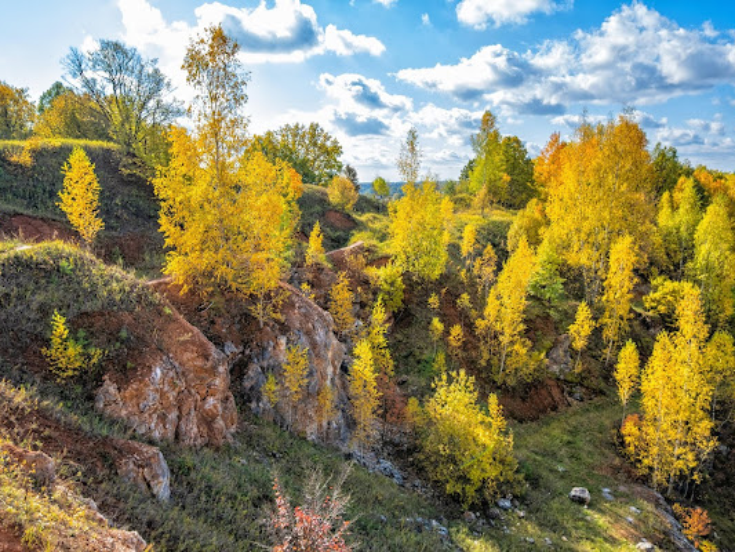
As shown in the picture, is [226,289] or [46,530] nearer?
[46,530]

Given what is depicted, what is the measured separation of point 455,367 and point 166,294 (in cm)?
2043

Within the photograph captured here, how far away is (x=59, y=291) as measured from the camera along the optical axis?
13.7m

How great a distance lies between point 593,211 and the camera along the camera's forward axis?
3539cm

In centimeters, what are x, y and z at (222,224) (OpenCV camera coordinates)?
(-648, -230, 1830)

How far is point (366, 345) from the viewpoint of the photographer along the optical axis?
67.8 feet

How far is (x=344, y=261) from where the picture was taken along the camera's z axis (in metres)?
35.7

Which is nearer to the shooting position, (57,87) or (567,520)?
(567,520)

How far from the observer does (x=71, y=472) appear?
27.8 ft

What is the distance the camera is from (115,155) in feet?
134

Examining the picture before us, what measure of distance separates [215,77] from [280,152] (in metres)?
52.5

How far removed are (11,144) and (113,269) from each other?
95.4 ft

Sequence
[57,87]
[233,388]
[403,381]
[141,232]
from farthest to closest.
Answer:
[57,87], [141,232], [403,381], [233,388]

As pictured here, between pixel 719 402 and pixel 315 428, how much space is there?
28.7 meters

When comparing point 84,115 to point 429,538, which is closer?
point 429,538

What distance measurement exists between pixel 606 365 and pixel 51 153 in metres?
49.6

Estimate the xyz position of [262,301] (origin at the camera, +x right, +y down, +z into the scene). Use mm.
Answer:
(-5110, 1245, 19985)

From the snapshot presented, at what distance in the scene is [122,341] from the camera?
44.9ft

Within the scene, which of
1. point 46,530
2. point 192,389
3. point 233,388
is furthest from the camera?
point 233,388

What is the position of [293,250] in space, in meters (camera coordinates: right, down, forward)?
(-6.18, -2.10, 34.05)

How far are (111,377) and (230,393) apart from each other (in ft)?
15.8

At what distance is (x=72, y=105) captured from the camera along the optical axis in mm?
46595

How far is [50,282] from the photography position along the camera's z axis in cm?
1378
